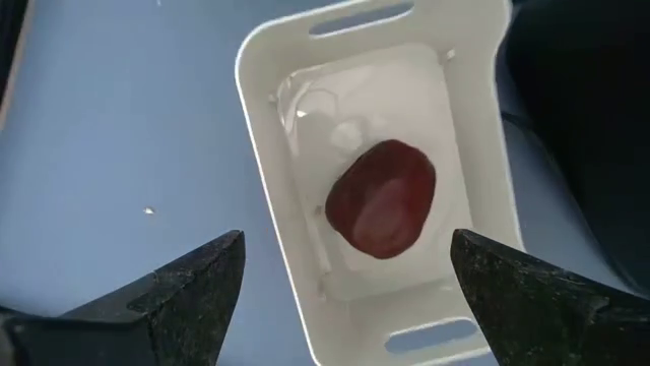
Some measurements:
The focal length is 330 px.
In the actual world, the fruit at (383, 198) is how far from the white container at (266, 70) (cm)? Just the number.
10.3

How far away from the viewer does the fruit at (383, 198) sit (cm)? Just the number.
19.2

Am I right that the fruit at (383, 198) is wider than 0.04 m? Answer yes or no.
yes

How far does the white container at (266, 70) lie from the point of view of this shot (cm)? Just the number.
19.7

